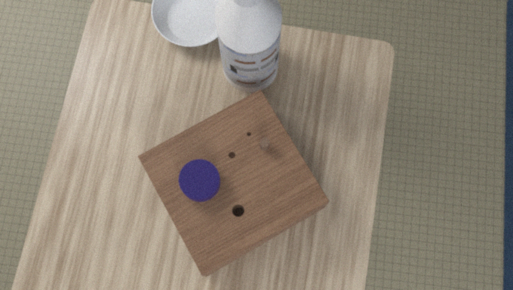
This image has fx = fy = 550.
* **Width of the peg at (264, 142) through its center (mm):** 10
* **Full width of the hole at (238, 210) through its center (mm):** 12
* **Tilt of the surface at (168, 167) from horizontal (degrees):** 0
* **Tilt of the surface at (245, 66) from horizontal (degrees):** 90
